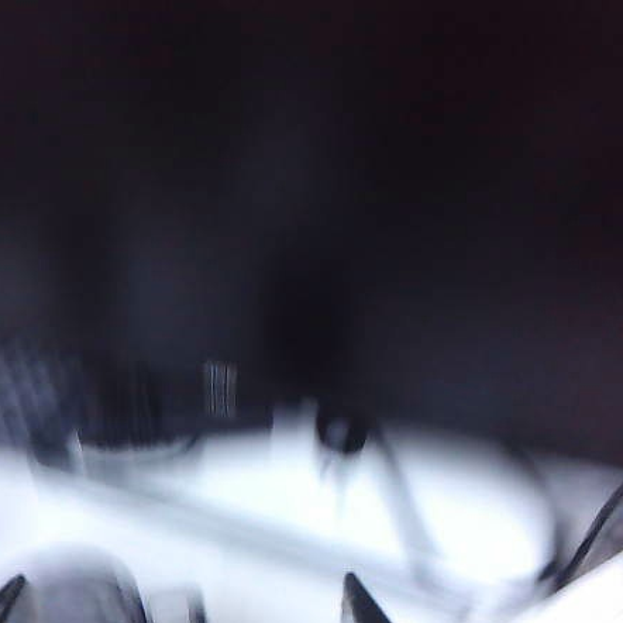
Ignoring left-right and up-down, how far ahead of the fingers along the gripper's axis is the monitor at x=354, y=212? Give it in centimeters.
Roughly 24.2 centimetres.
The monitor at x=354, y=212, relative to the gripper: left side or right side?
I'm going with right.
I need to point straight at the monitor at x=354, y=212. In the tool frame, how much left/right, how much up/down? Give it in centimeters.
Go 5.6 centimetres to the right and 3.2 centimetres down.
